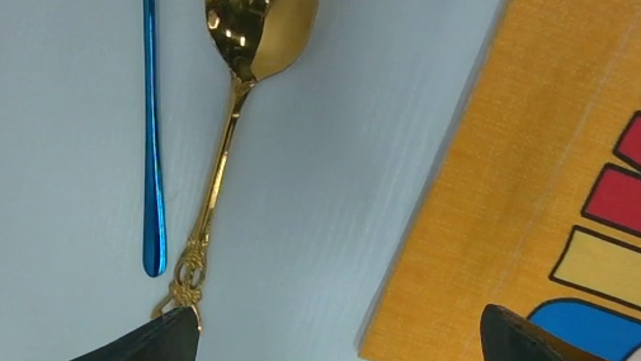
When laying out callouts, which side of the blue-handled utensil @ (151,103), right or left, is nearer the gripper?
Right.
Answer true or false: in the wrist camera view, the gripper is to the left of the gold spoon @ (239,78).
False.
